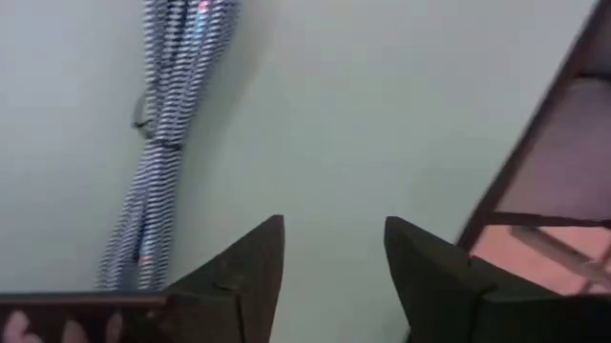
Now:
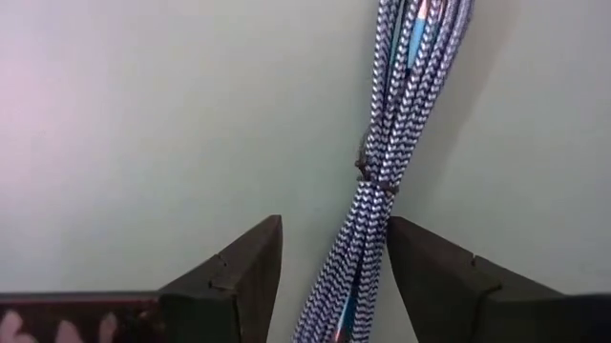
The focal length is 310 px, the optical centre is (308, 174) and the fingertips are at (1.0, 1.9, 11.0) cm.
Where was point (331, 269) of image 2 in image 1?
[129, 218]
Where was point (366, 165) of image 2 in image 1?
[146, 126]
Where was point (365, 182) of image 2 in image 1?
[149, 141]
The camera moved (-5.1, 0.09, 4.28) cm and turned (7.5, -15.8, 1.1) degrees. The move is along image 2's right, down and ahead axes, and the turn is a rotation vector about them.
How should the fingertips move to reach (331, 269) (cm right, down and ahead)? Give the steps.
Match in image 1: (129, 218)
Lens distortion: small
With the camera's turn undone = (129, 218) rotated by (-7.5, 15.8, -1.1) degrees = (228, 256)
Shift in x = 228 - 331 = -103 px
Pixels from centre = 228 - 308 = -80 px
Depth = (focal length * move right - pixels from centre * move ahead) / shift = (310 * (-5.1) - (-80) * 4.28) / (-103) = (-1581 - (-342.4)) / (-103) = -1238.6 / (-103) = 12.0 cm
Right of the camera = (x - centre x) * depth / focal length = (331 - 308) * 12.0 / 310 = 0.9 cm
Down from the camera = (y - centre y) * depth / focal length = (269 - 174) * 12.0 / 310 = 3.7 cm
Offset = (right, down, depth) - fingertips = (0.9, 3.7, 12.0) - (1.0, 1.9, 11.0) = (-0.1, 1.8, 1.0) cm
If I closed now, would that point be between the fingertips? no
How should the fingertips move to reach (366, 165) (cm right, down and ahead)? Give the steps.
Match in image 1: (146, 126)
Lens distortion: small
With the camera's turn undone = (146, 126) rotated by (-7.5, 15.8, -1.1) degrees = (244, 172)
Shift in x = 244 - 366 = -122 px
Pixels from centre = 244 - 308 = -64 px
Depth = (focal length * move right - pixels from centre * move ahead) / shift = (310 * (-5.1) - (-64) * 4.28) / (-122) = (-1581 - (-273.92)) / (-122) = -1307.08 / (-122) = 10.7 cm
Right of the camera = (x - centre x) * depth / focal length = (366 - 308) * 10.7 / 310 = 2.0 cm
Down from the camera = (y - centre y) * depth / focal length = (165 - 174) * 10.7 / 310 = -0.3 cm
Offset = (right, down, depth) - fingertips = (2.0, -0.3, 10.7) - (1.0, 1.9, 11.0) = (1.0, -2.2, -0.3) cm
If I closed now, would that point be between the fingertips? no
